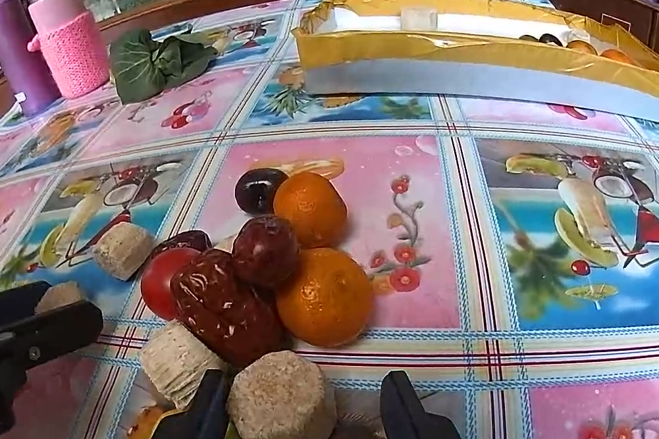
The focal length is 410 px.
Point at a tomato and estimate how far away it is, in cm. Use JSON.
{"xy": [157, 276], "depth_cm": 14.8}
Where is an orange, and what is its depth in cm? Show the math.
Pixel: (325, 306)
Edge pixels: (302, 340), (352, 259)
Apparent size = √((352 − 302)² + (340 − 259)²) = 95 px
Actual size ≈ 3.1 cm
Distance from the camera = focal length × actual size ÷ apparent size = 410 × 3.1 ÷ 95 = 13.4 cm
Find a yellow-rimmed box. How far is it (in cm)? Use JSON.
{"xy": [354, 47], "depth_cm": 23.0}
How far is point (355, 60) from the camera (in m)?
0.239
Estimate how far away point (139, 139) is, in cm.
28.4
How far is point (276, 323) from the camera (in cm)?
13.1
